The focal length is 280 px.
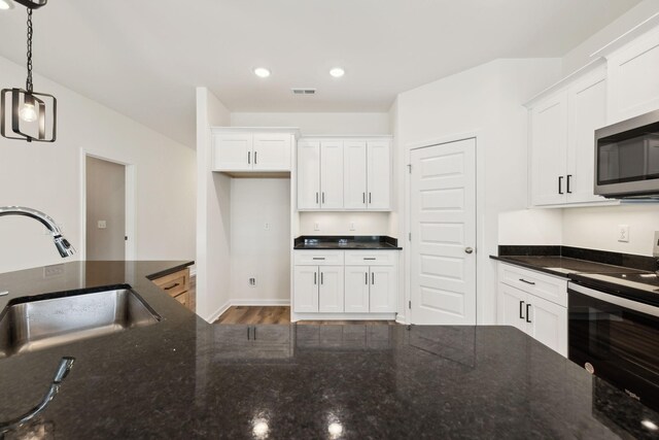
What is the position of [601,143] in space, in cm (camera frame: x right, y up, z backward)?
(166, 46, -170)

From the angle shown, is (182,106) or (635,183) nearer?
(635,183)

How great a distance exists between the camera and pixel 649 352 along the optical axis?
127 cm

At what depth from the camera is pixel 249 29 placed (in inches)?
87.4

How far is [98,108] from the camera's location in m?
3.57

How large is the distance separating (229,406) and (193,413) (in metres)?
0.06

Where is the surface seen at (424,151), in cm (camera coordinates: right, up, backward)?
(105, 75, -307)

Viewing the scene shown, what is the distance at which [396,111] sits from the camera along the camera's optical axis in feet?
11.0

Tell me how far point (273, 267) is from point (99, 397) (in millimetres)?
3561

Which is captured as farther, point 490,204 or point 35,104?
point 490,204

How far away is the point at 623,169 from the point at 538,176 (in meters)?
0.85

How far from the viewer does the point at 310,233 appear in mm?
3949

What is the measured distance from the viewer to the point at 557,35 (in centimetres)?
231

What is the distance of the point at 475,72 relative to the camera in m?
2.75

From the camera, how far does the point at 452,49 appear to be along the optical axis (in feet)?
8.14

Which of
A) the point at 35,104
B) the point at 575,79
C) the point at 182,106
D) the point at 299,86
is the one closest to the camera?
the point at 35,104

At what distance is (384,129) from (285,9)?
2223 millimetres

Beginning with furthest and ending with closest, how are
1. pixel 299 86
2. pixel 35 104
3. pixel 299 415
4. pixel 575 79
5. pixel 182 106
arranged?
pixel 182 106 > pixel 299 86 > pixel 575 79 > pixel 35 104 > pixel 299 415

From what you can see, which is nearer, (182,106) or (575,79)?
(575,79)

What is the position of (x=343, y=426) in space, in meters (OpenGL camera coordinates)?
(0.02, -0.32, -0.43)

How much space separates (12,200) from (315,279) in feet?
9.99

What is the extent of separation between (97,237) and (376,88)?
14.9ft

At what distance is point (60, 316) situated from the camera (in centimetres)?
121
